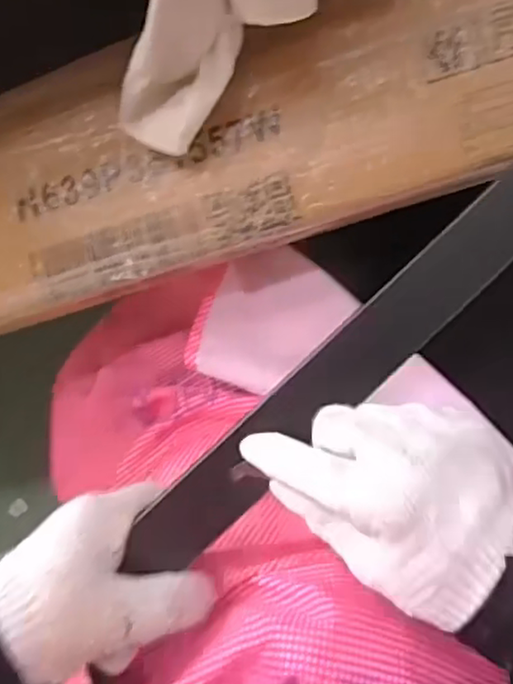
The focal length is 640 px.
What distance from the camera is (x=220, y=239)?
1.233 feet

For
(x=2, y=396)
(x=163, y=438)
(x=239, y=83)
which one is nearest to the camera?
(x=239, y=83)

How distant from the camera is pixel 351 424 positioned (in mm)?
314

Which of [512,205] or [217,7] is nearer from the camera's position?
[217,7]

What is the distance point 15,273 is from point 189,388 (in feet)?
0.462

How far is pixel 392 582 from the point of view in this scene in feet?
0.982

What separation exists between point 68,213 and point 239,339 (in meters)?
0.140

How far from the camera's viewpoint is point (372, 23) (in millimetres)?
350

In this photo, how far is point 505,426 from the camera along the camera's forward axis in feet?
1.398

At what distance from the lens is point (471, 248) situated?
0.436 metres

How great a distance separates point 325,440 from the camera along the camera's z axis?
1.058ft

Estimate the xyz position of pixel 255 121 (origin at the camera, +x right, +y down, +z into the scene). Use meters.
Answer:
(-0.001, -0.132, 0.366)

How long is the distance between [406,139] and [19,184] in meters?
0.233

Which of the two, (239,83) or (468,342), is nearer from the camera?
(239,83)

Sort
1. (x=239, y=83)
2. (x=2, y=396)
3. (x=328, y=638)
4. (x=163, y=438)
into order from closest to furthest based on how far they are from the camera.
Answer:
(x=328, y=638)
(x=239, y=83)
(x=163, y=438)
(x=2, y=396)

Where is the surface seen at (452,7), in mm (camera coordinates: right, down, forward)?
(113, -194, 346)

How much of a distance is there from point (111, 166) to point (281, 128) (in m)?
0.104

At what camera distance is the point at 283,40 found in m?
0.361

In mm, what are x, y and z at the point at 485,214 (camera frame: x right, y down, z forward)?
(157, -89, 427)

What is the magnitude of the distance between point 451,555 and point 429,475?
0.111ft

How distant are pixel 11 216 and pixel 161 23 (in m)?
0.157

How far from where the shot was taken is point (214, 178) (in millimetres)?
370

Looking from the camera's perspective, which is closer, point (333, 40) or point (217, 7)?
point (217, 7)
